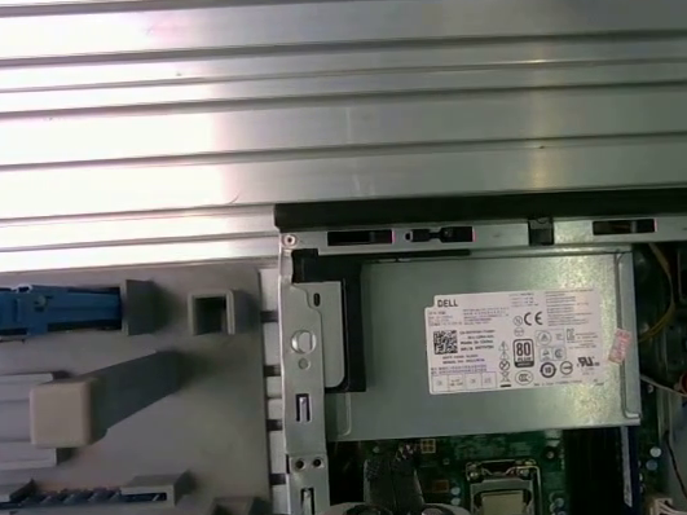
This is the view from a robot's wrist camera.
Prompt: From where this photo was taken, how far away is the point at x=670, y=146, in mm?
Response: 382

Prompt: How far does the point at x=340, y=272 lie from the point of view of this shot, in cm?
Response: 21.0

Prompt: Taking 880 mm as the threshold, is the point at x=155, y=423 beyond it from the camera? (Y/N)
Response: N

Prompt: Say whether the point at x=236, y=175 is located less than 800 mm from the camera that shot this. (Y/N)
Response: Y

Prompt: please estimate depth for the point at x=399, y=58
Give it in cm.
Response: 38.9

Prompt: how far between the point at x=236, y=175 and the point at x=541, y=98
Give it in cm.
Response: 23.7

